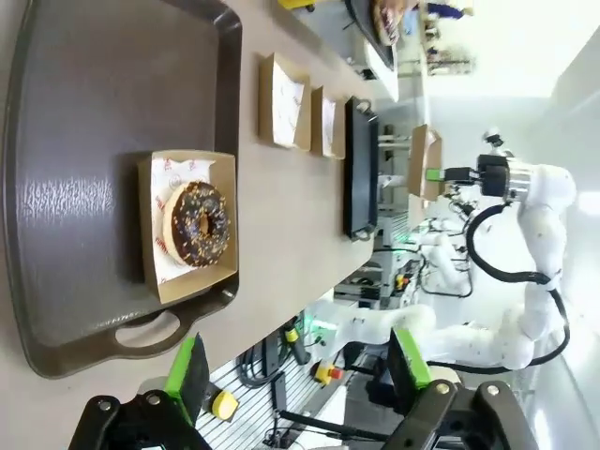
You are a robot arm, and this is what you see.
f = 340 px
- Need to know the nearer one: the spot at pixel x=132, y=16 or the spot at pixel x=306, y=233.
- the spot at pixel x=132, y=16
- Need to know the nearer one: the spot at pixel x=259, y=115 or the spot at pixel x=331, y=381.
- the spot at pixel x=259, y=115
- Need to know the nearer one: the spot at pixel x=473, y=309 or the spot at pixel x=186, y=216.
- the spot at pixel x=186, y=216
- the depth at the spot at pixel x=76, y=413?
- 23.6 cm
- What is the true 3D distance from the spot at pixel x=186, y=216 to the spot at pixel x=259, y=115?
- 23.8 cm
